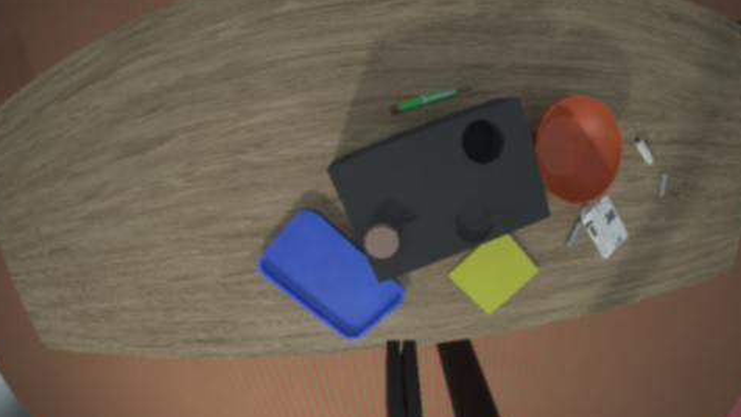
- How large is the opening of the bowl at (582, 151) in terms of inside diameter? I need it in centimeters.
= 12.2
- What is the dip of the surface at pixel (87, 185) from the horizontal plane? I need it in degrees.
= 0
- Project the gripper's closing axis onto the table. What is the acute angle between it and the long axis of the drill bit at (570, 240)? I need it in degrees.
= 71
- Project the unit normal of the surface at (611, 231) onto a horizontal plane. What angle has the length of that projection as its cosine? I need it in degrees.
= 90
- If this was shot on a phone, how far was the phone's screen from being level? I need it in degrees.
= 16
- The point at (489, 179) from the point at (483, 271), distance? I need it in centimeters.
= 14.7
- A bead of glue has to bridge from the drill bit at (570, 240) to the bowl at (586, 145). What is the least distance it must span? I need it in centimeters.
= 2.7
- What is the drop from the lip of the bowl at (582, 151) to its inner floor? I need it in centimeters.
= 4.1
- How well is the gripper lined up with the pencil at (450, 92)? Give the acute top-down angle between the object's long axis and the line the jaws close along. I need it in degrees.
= 19
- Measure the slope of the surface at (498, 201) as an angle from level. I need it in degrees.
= 1
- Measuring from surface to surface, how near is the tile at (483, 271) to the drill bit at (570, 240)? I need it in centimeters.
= 5.0
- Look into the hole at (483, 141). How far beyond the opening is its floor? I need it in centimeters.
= 4.0
